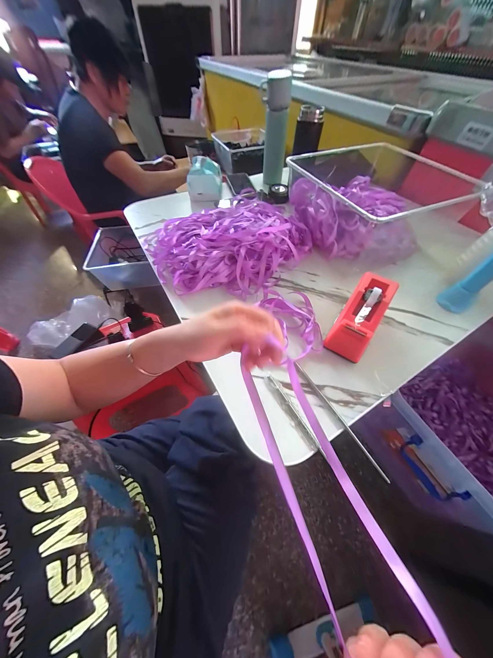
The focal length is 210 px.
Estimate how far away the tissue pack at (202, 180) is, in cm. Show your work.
Opposite edges: (200, 156), (209, 209)
Real size ≈ 17.1 cm
Apparent size = sqrt((209 - 200)^2 + (209 - 156)^2) = 54 px
Depth = focal length * real size / apparent size = 210 * 17.1 / 54 = 66.5 cm
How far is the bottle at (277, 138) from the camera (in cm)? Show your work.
Opposite edges: (276, 69), (268, 190)
Real size ≈ 38.7 cm
Apparent size = sqrt((276 - 268)^2 + (190 - 69)^2) = 121 px
Depth = focal length * real size / apparent size = 210 * 38.7 / 121 = 67.2 cm
